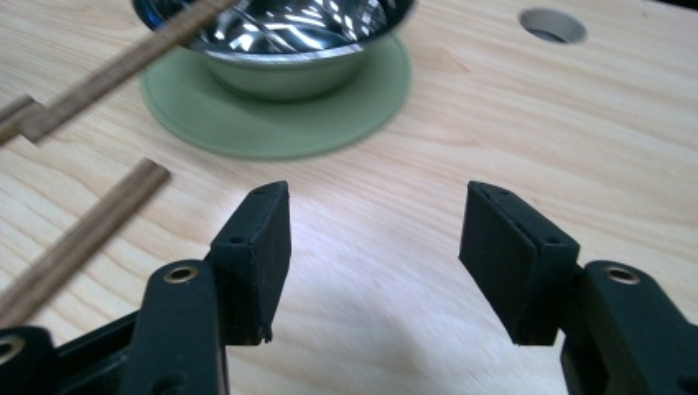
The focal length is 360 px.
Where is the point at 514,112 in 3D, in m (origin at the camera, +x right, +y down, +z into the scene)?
(0.097, -0.049, 0.209)

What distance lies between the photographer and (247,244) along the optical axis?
69mm

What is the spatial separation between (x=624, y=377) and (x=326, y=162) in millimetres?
145

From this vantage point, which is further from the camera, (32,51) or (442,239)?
(32,51)

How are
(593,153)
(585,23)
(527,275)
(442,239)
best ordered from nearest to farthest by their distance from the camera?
(527,275) → (442,239) → (593,153) → (585,23)

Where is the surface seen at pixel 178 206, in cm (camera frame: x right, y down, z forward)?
(-7.6, 0.4, 16.0)

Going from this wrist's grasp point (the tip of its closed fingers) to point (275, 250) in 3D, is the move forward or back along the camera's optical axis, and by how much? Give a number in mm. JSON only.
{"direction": "back", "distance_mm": 26}

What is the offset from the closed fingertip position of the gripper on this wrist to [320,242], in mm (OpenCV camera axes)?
(-21, 13, 41)

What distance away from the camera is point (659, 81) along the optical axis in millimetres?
235

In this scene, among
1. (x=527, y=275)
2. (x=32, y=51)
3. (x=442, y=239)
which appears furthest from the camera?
(x=32, y=51)

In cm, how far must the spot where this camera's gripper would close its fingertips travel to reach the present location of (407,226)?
5.1

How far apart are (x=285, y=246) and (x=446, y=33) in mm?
223

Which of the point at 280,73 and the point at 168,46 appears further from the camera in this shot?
the point at 280,73

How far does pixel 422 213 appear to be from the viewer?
165mm

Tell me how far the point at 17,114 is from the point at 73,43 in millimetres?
71

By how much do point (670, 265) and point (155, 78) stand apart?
0.901 feet

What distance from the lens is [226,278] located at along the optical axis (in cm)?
7.1

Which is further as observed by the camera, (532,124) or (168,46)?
(532,124)

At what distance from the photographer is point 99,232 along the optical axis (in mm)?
145

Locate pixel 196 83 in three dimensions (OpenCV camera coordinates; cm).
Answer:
(-8.6, -6.5, 20.2)

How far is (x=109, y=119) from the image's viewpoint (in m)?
0.188

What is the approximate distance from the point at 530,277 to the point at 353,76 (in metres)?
0.166

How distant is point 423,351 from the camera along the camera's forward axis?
0.130 metres

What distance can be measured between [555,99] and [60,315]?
0.884 ft

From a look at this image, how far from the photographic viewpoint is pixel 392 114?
0.648 ft

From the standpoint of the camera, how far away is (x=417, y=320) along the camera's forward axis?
0.448 ft

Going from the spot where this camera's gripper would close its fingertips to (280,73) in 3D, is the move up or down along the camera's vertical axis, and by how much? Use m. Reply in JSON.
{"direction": "up", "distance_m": 0.062}
